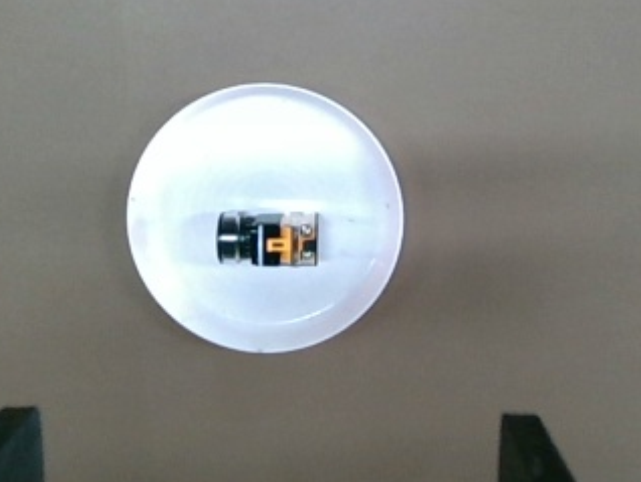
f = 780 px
What's the 3D distance the surface at (521, 27) to the surface at (422, 420) in millimetres?
Answer:
288 mm
Estimate depth: the surface at (521, 27). I need it in millimetres.
Answer:
512 mm
How far away does the surface at (422, 420) sit from the point where this was shot in millimetres?
Answer:
583 mm
Need depth of the surface at (595, 77) from the camera. I need it in millimetres.
Answer:
521 mm
Camera-to-surface at (386, 208) range in millimetres?
Answer:
535 mm
